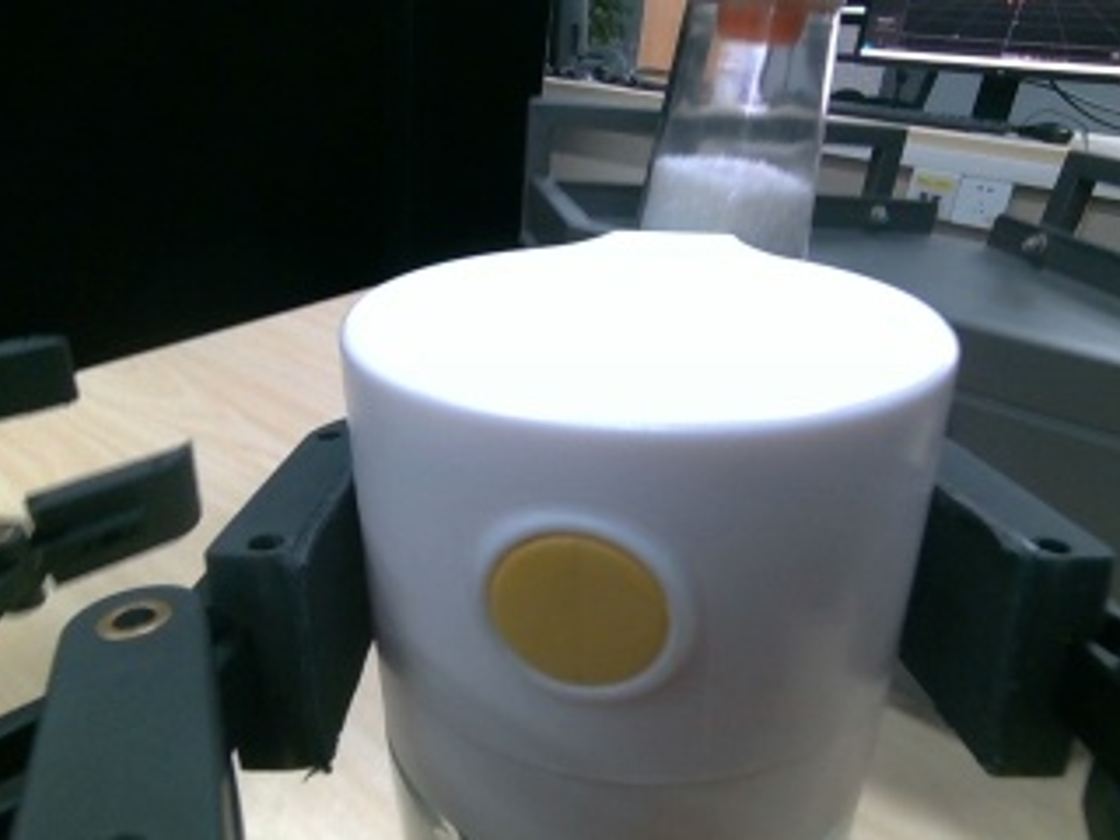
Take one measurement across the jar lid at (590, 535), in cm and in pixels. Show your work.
Actual span ≈ 5.4 cm
Opposite edges: (365, 535), (922, 535)
Apparent span = 922 - 365 = 557 px
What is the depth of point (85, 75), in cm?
113.2
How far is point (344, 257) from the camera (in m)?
1.74
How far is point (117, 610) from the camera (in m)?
0.07
